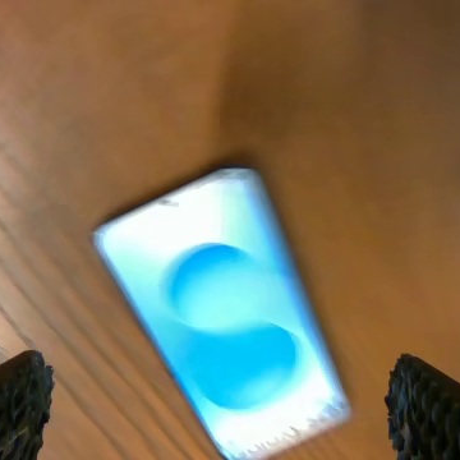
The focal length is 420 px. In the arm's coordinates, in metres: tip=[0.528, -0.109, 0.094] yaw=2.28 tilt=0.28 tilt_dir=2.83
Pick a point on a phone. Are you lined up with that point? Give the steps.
Phone: at (196, 254)
Where the gripper would land: (172, 246)
Gap right in the image ≈ 0.010 m
Gap up in the image ≈ -0.004 m
Image right, in the arm's axes = (cos(yaw), sin(yaw)) = (cos(2.28), sin(2.28)) = (-0.651, 0.759)
Image up, in the arm's axes = (-sin(yaw), cos(yaw)) = (-0.759, -0.651)
Move = gap right × image right + gap up × image up = 0.010 × (-0.651, 0.759) + (-0.004) × (-0.759, -0.651) = (-0.003, 0.010) m
New position = tip + move = (0.528, -0.109) + (-0.003, 0.010) = (0.525, -0.099) m
Length of the move = √((-0.003)² + 0.010²) = 0.010 m
Lined up (within 0.02 m)? 0.010 < 0.02, so yes
